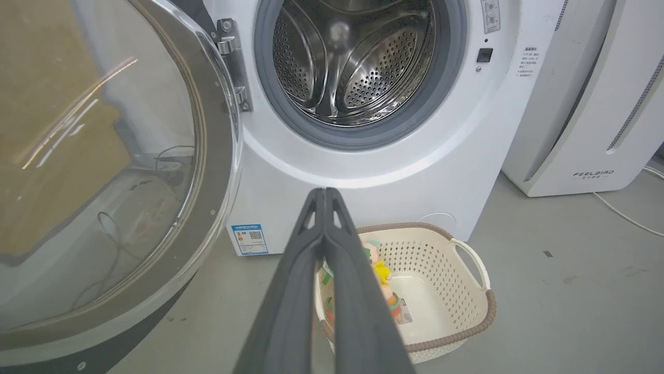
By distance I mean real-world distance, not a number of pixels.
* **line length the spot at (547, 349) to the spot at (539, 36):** 0.573 metres.
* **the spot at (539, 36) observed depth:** 0.373 metres.
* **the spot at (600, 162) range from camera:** 0.719 metres.
